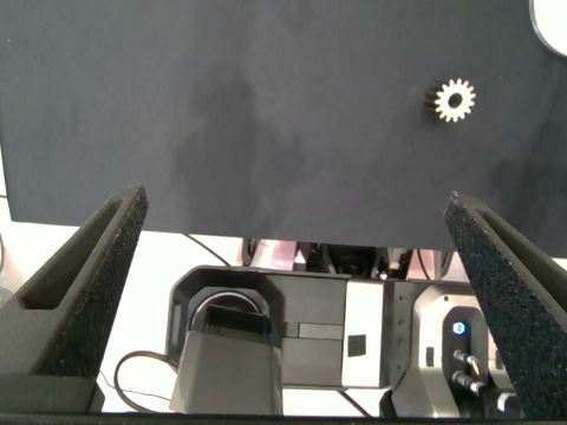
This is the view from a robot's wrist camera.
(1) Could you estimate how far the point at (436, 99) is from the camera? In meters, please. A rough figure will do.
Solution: ~0.40 m.
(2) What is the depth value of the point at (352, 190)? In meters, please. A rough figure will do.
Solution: ~0.44 m.
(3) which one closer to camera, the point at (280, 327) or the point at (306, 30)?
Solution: The point at (306, 30).
